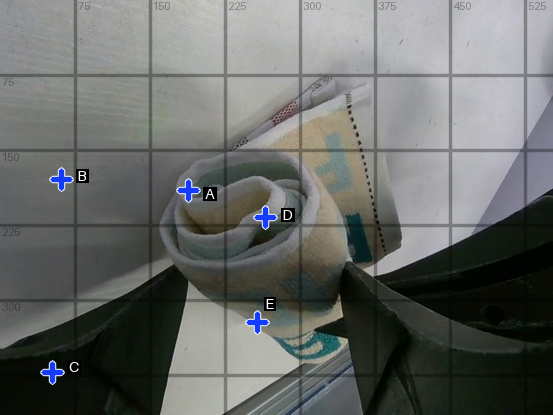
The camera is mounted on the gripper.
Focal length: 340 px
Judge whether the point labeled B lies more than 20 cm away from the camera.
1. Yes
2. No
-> 2.
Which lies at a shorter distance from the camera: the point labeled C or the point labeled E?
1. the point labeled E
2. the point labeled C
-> 2.
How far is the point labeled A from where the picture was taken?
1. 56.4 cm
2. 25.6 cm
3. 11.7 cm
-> 3.
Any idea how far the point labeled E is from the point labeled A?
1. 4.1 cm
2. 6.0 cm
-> 2.
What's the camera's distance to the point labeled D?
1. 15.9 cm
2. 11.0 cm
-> 2.
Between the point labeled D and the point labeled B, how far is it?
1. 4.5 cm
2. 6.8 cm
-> 2.
